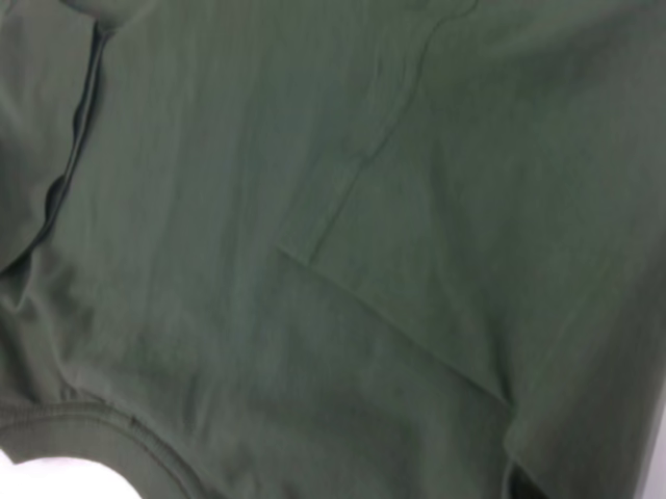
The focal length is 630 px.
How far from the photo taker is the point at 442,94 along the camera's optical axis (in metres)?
0.25

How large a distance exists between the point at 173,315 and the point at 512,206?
17.6 cm

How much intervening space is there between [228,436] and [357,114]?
6.05 inches

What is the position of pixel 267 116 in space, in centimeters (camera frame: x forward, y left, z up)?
(29.9, 3.4, 6.4)

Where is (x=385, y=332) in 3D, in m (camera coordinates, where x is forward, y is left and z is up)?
(0.252, -0.018, -0.032)

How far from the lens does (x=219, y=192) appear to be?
1.024 ft

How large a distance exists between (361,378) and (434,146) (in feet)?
0.32

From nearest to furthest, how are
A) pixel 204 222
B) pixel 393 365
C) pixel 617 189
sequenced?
pixel 617 189
pixel 393 365
pixel 204 222

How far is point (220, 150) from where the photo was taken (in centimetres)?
31.5

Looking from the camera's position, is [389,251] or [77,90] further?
[77,90]

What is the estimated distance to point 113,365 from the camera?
33.2cm

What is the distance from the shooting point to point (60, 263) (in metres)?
0.37

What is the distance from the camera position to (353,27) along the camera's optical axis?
278mm

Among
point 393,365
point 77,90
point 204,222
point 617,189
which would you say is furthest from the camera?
point 77,90

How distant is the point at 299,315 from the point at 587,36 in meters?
0.16

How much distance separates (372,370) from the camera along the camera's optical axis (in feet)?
0.83

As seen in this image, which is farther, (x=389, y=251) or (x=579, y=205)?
(x=389, y=251)

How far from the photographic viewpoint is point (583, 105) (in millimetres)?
223

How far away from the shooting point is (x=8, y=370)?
0.38 metres

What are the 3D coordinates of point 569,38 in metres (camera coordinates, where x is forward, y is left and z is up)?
(0.224, -0.081, 0.075)

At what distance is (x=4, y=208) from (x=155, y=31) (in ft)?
0.48

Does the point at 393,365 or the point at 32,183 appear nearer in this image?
the point at 393,365

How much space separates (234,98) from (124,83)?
0.279 ft
